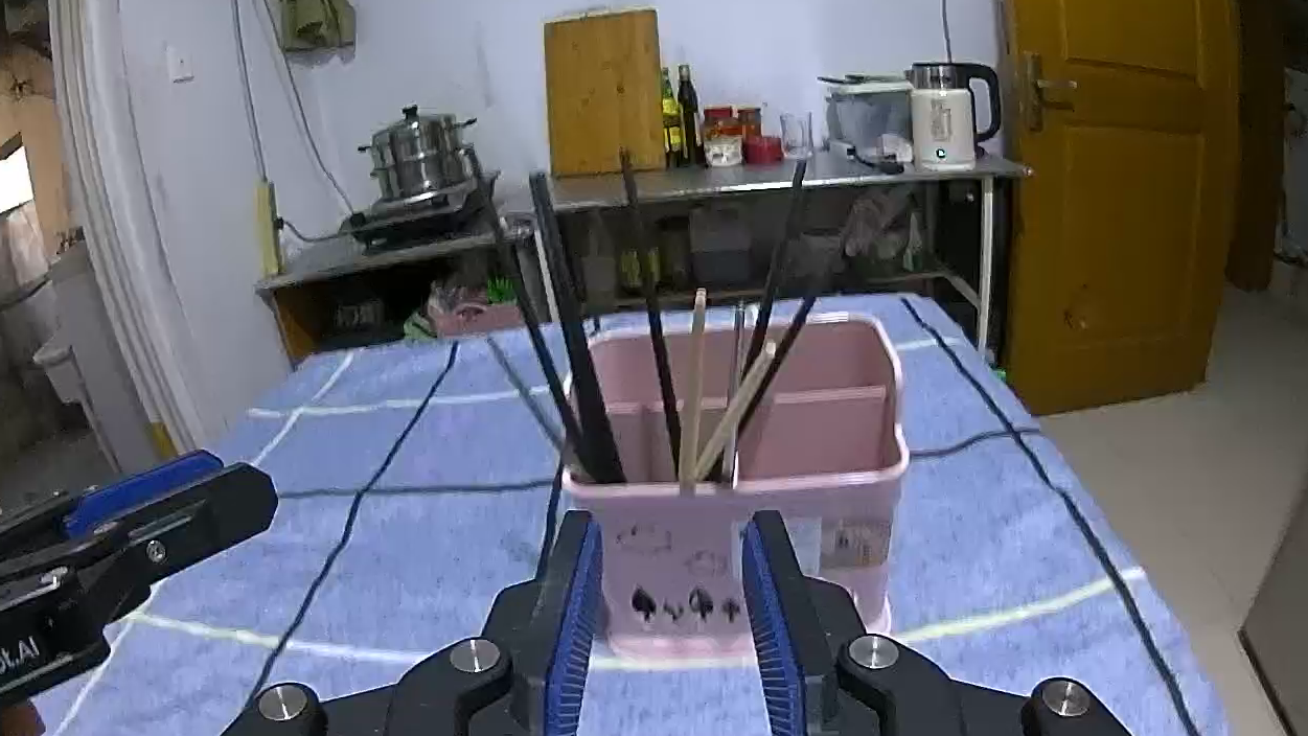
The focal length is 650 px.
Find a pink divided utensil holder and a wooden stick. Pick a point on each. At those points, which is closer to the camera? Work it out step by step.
Pink divided utensil holder: pixel (825, 455), depth ≈ 29.4 cm
Wooden stick: pixel (726, 431), depth ≈ 24.3 cm
Comparison: 24.3 < 29.4
Answer: wooden stick
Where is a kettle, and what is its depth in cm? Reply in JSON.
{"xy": [946, 134], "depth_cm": 119.8}
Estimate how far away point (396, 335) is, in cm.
150.3
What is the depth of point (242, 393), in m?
1.308
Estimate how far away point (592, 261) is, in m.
1.647
